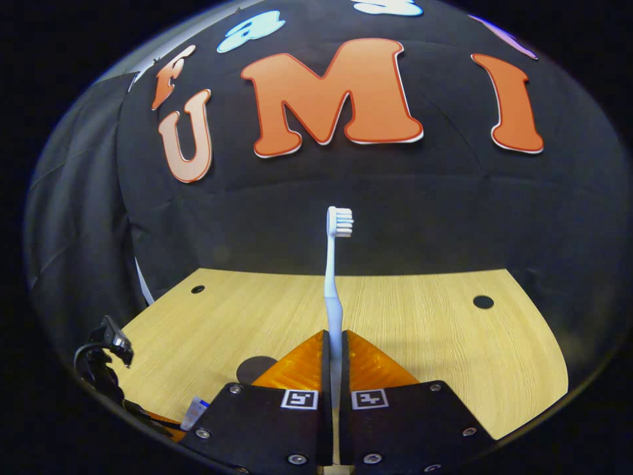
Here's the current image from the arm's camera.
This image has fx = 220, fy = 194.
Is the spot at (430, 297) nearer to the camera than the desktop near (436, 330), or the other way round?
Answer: The closer one is the desktop near (436, 330).
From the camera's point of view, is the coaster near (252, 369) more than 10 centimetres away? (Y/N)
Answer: Y
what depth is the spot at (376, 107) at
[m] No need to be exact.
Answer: About 0.32 metres.
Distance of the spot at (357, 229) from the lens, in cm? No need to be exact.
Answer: About 48 centimetres.
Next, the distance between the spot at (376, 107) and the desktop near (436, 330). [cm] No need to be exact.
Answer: Estimated: 50 centimetres.
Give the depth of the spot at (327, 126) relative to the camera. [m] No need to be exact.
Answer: Its depth is about 0.37 metres.
